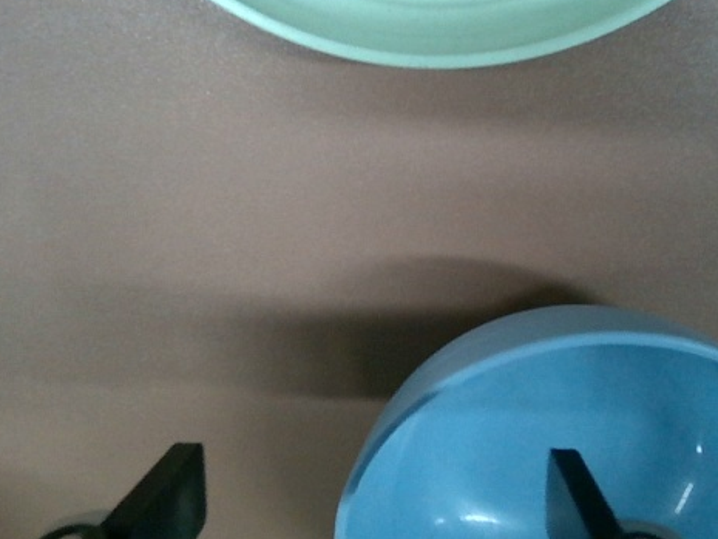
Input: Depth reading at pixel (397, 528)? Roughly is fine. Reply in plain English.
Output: I'd say 8 inches.
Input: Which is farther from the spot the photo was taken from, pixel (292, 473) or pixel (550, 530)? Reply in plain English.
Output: Pixel (292, 473) is the farther one.
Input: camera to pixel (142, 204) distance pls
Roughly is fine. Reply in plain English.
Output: It's about 8 inches away.
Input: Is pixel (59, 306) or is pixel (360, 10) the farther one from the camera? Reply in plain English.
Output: Pixel (59, 306) is the more distant one.
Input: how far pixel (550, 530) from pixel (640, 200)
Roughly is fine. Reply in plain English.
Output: approx 4 inches
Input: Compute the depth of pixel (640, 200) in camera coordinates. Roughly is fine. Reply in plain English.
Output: About 7 inches from the camera.
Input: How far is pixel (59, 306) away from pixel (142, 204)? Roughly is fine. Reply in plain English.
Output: Looks like 2 inches.
